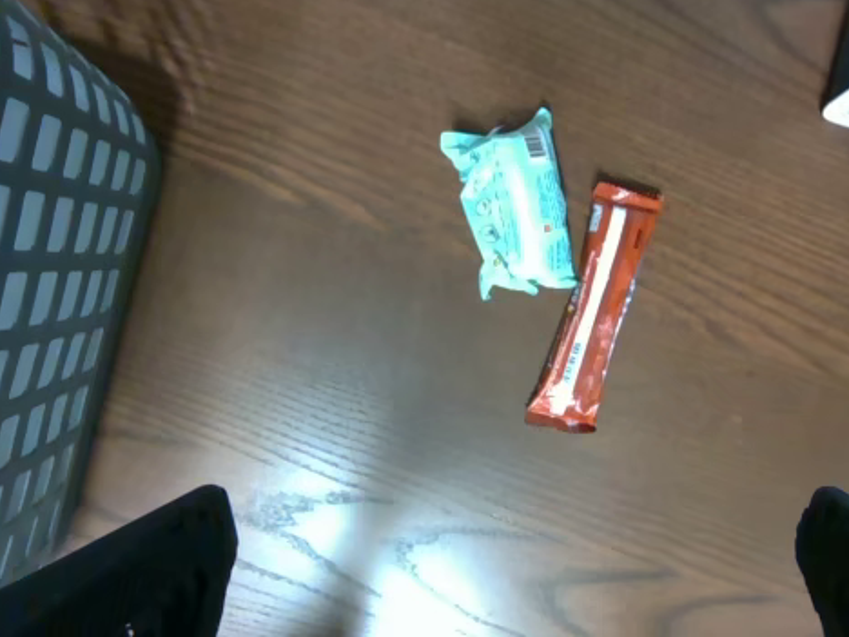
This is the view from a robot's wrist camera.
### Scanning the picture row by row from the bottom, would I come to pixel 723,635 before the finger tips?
Yes.

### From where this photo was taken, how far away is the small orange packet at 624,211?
The distance from the camera to the small orange packet at 624,211 is 41.6 cm.

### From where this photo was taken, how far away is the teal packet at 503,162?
The distance from the camera to the teal packet at 503,162 is 38.5 cm.

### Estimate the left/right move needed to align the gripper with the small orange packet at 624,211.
Measured left/right from the fingertips, the small orange packet at 624,211 sits 7.8 cm right.

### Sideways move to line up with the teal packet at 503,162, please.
For the fingers to line up with the teal packet at 503,162, the hand should shift 0.7 cm left.

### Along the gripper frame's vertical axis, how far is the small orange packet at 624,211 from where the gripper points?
The up/down offset of the small orange packet at 624,211 from the tool axis, in gripper coordinates, is 4.8 cm down.

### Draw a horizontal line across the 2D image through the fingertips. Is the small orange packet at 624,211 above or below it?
The small orange packet at 624,211 appears above the fingertips in the 2D image.

